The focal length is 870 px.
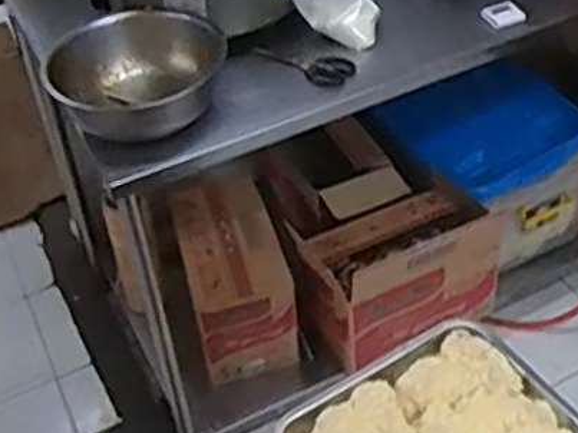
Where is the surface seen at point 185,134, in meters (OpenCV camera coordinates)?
(-0.154, -0.123, 1.298)

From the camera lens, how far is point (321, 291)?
1.693 metres

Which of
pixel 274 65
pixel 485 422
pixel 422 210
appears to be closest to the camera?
pixel 485 422

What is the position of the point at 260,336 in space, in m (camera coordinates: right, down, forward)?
(-0.056, 0.231, 1.733)

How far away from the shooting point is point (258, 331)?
1723mm

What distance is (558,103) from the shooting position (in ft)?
5.795

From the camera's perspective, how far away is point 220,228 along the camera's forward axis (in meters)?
1.747

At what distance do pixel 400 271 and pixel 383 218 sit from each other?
0.595ft

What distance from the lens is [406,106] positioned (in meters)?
1.794

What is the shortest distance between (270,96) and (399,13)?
0.918ft

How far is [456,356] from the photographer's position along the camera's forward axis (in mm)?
983

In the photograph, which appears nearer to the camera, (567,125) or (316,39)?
(316,39)

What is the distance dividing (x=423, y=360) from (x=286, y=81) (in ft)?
1.887

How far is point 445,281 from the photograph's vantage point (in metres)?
1.696

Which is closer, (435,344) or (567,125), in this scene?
(435,344)

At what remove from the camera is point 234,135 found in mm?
1291

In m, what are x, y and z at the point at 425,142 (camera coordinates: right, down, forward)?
(0.282, -0.153, 1.800)

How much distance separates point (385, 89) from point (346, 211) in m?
0.570

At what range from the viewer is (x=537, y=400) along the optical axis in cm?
94.2

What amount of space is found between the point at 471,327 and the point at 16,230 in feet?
5.321

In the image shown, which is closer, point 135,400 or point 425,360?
point 425,360

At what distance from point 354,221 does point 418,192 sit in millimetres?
146

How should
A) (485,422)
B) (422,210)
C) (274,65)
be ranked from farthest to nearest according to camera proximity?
(422,210), (274,65), (485,422)
